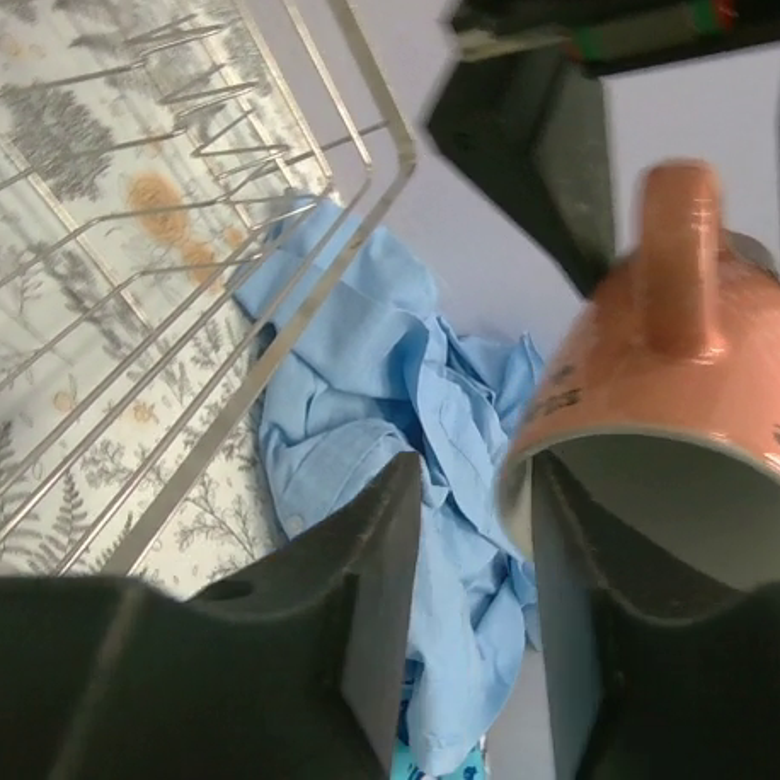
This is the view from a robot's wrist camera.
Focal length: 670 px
**If you want to line up with the cup at 675,404, is it a left or a right move?
[1] right
[2] left**
1

**Please say if the rack at 84,298 is on the left or right of the tool.
[1] left
[2] right**
1

**What distance along the pointing axis separates the jaws from the rack at 84,298?
[1] 0.037 meters
[2] 0.157 meters
[3] 0.323 meters
[4] 0.077 meters**
2

